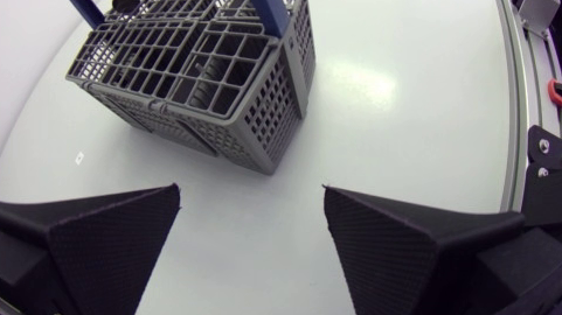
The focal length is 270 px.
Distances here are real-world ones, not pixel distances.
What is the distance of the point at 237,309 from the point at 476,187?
250 millimetres

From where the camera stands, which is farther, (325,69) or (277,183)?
(325,69)

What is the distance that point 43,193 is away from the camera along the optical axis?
30.6 cm

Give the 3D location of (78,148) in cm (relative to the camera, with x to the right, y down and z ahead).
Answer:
(-30.4, -0.3, 31.7)

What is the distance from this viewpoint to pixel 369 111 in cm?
25.3

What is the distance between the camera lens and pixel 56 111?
365mm

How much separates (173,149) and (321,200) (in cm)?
17.1

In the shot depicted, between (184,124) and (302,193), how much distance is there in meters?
0.12

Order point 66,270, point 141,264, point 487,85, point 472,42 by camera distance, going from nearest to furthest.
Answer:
point 66,270, point 141,264, point 487,85, point 472,42

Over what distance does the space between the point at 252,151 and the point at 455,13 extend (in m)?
0.34

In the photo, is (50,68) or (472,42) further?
(50,68)

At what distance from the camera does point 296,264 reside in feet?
0.72

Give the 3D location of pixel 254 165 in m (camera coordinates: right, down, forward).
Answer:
(-0.023, 0.007, 0.226)

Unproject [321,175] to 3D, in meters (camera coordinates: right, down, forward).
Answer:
(0.038, 0.017, 0.242)

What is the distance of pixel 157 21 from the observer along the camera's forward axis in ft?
0.61

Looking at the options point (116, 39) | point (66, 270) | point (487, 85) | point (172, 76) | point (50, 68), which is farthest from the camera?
point (50, 68)

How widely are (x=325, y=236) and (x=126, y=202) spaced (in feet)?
0.61

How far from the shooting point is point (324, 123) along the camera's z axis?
259 millimetres

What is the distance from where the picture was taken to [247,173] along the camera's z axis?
256 millimetres

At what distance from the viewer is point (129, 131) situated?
30.5 centimetres

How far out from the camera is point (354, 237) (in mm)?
83

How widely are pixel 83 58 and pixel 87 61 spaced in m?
0.01

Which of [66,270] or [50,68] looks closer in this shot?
[66,270]
